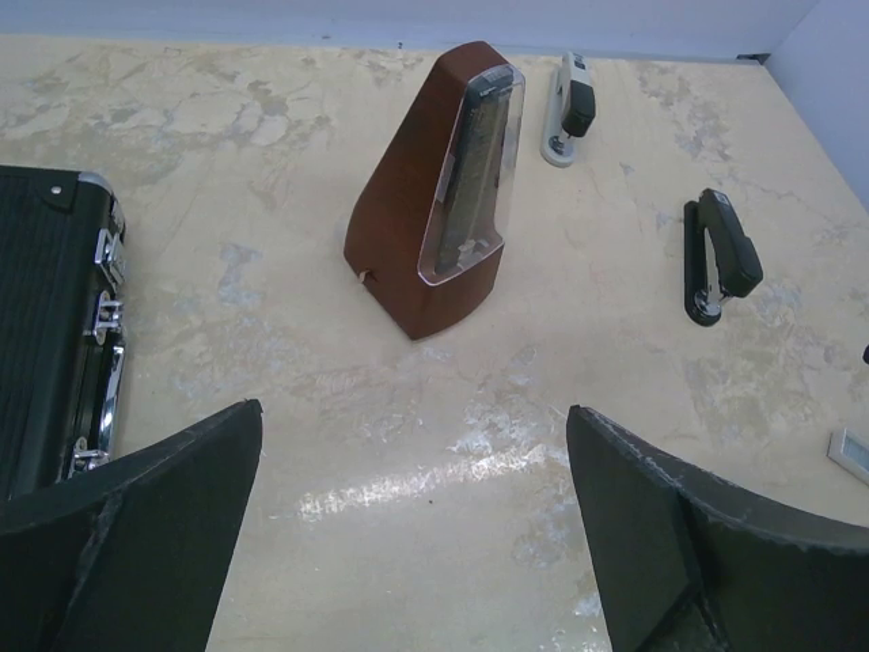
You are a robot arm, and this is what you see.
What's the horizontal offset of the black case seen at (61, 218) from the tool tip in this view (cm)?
Left 23.1 cm

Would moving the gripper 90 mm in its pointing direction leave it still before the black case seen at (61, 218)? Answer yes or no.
Yes

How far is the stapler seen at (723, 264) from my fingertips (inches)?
About 16.8 in

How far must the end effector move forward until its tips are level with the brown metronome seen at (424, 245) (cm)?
About 19.5 cm

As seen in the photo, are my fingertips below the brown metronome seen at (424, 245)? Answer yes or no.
Yes

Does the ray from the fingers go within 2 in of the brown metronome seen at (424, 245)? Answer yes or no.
No

